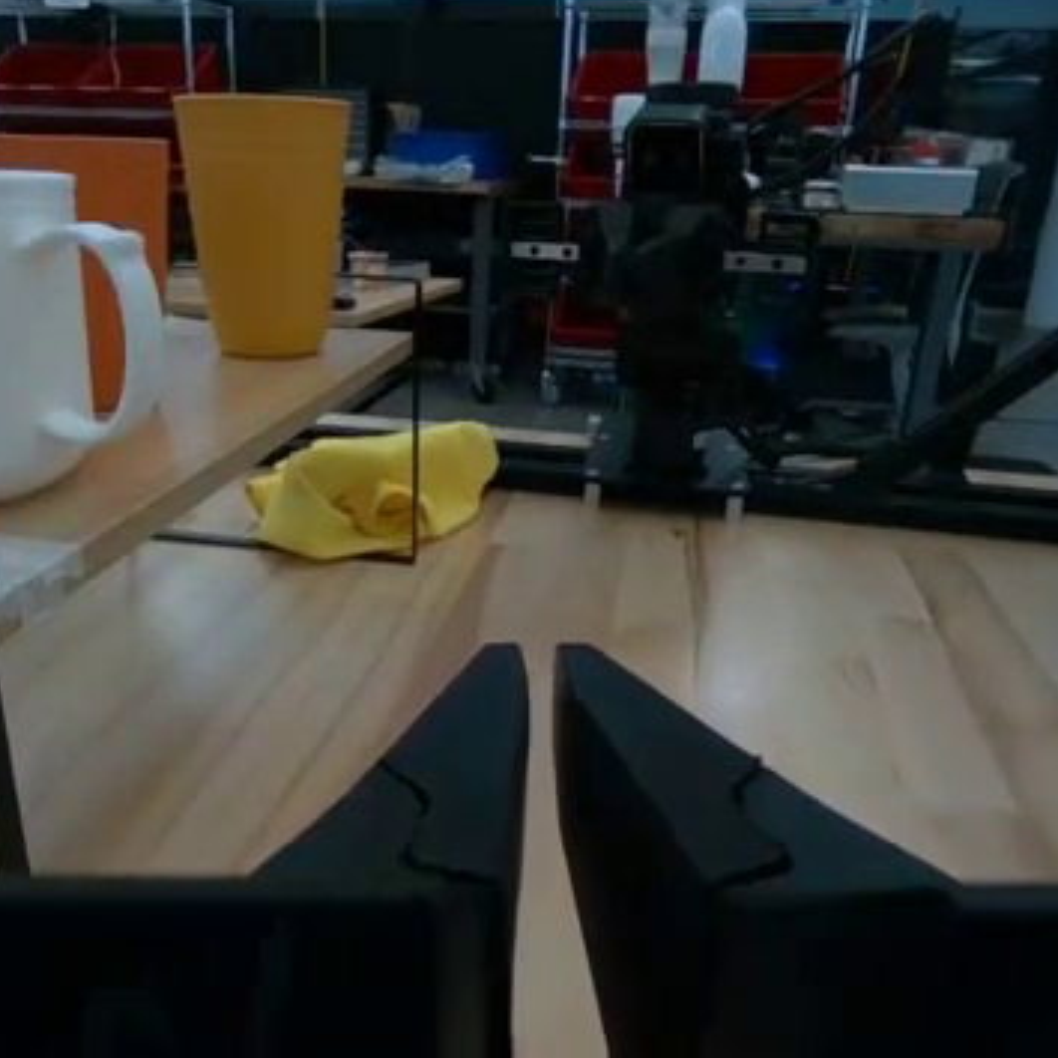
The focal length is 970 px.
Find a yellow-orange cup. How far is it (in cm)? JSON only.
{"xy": [264, 144], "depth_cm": 46.2}
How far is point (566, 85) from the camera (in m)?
3.538
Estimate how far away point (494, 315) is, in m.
3.668
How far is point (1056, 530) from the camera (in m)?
0.710
